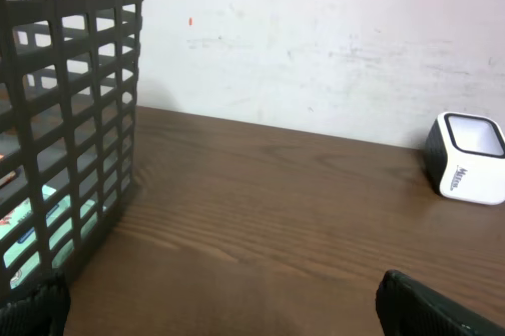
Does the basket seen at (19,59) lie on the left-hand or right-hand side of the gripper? left
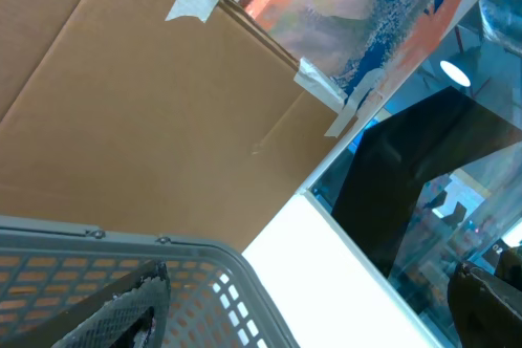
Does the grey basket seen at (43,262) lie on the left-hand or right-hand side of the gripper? left
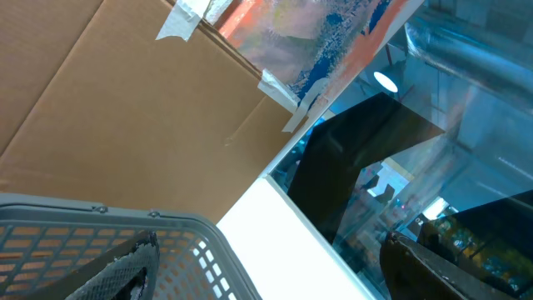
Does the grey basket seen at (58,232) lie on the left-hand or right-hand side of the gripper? left
